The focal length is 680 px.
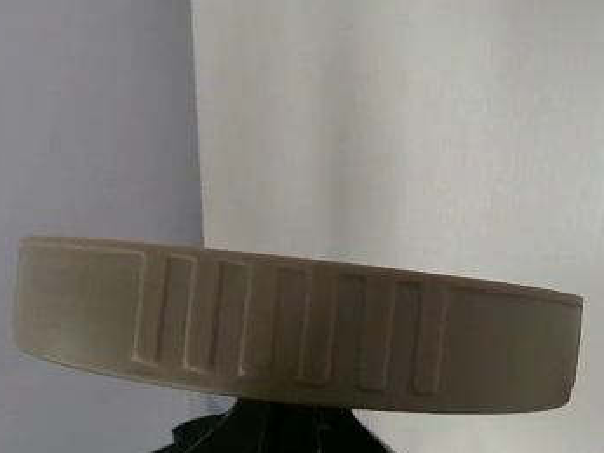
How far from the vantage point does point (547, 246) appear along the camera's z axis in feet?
1.157

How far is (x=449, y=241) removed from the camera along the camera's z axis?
0.418 m

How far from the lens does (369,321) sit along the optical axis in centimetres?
9.1

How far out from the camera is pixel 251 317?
0.299 ft

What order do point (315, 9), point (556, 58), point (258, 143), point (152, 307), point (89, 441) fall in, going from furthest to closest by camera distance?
point (89, 441)
point (258, 143)
point (315, 9)
point (556, 58)
point (152, 307)

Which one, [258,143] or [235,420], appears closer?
[235,420]

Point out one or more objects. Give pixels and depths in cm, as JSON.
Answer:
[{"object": "grey lid", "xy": [295, 324], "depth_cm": 9.1}]

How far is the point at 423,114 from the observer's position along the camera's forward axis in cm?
41.9

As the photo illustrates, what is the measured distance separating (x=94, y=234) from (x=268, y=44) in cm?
32.8

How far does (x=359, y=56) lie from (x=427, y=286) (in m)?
0.392

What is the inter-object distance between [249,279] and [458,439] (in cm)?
39.0

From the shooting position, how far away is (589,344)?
1.114 feet

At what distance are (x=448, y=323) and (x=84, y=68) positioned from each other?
686mm

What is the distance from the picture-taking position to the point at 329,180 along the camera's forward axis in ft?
1.714

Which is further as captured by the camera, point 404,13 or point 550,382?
point 404,13

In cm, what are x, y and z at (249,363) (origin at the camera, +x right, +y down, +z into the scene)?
(-0.7, 1.8, 9.1)

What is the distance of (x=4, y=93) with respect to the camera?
67.9 centimetres

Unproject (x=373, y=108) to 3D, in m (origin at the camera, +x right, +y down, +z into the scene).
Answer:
(0.048, -0.078, 0.462)
